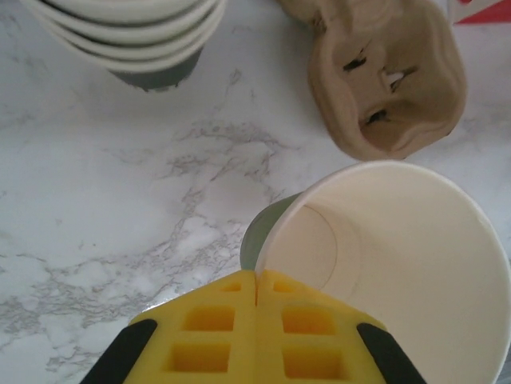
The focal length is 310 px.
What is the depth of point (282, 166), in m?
0.265
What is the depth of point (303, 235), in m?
0.170
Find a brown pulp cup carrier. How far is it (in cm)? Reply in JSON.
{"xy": [387, 80], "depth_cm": 25.4}
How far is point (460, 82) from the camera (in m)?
0.222
